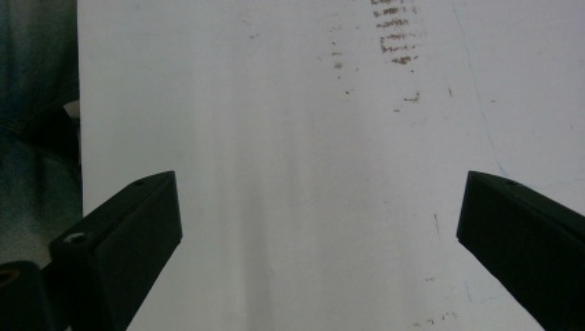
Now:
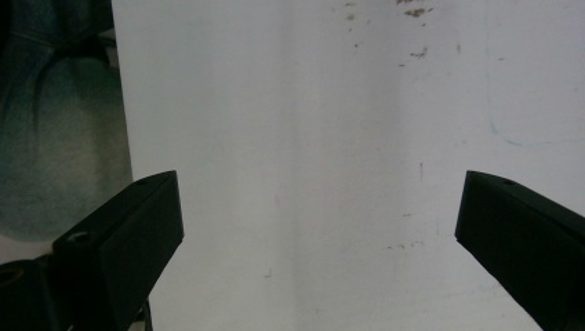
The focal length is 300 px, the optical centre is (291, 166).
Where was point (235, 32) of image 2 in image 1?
[216, 82]
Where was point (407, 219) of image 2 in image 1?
[431, 285]
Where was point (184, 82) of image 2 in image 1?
[157, 135]
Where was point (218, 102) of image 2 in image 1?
[197, 157]
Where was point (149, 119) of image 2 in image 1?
[112, 179]
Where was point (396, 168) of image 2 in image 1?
[408, 223]
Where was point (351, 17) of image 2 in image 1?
[338, 65]
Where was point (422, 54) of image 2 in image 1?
[416, 99]
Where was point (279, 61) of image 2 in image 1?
[266, 110]
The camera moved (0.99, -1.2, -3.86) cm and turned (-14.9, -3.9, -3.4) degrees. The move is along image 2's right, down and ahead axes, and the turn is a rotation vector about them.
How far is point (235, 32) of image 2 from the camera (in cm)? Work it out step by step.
In image 1: (216, 82)
Lens distortion: small
Without the rotation = (216, 82) rotated by (14.9, 3.9, 3.4) degrees = (238, -13)
Disparity in y = -13 - 32 = -45 px
Pixels from centre = -13 - 166 = -179 px
Depth = (focal length · move down - pixels from centre · move ahead) / disparity = (300 · (-1.2) - (-179) · (-3.86)) / (-45) = (-360 - 690.94) / (-45) = -1050.94 / (-45) = 23.4 cm
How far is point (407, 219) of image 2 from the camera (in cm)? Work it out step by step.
In image 1: (431, 285)
Lens distortion: small
Without the rotation = (431, 285) rotated by (14.9, 3.9, 3.4) degrees = (441, 212)
Disparity in x = 441 - 407 = 34 px
Pixels from centre = 441 - 291 = 150 px
Depth = (focal length · move right - pixels from centre · move ahead) / disparity = (300 · 0.99 - 150 · (-3.86)) / 34 = (297 - (-579)) / 34 = 876 / 34 = 25.8 cm
